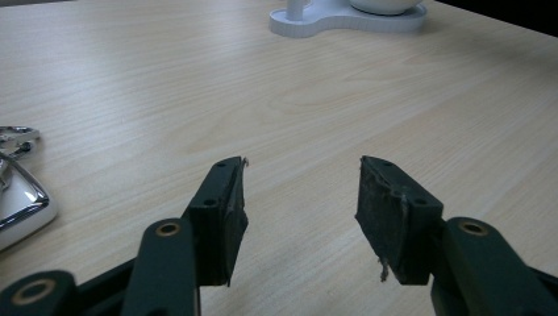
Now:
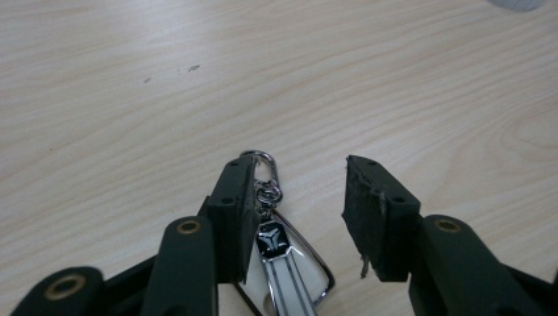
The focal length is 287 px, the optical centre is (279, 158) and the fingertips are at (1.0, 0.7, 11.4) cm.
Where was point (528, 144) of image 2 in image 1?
[290, 104]
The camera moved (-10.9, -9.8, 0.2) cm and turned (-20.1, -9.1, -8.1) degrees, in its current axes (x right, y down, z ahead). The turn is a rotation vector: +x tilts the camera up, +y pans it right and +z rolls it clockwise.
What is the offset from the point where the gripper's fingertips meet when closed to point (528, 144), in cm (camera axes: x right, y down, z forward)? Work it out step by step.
Same point in image 1: (290, 104)
Lens distortion: small
Without the rotation = (290, 104) rotated by (20.1, 9.1, 8.1) degrees = (359, -9)
Parallax in x = 359 - 528 = -169 px
Pixels from centre = 359 - 279 = 80 px
Depth = (focal length * move right - pixels from centre * move ahead) / parallax = (287 * (-10.9) - 80 * 0.2) / (-169) = (-3128.3 - 16) / (-169) = -3144.3 / (-169) = 18.6 cm
Right of the camera ≈ 16.4 cm
Down from the camera ≈ -0.9 cm
From the fingertips = (right, down, depth) - fingertips = (16.4, -0.9, 18.6) - (1.0, 0.7, 11.4) = (15.4, -1.6, 7.2) cm
Would closing now pinch that exact spot? no
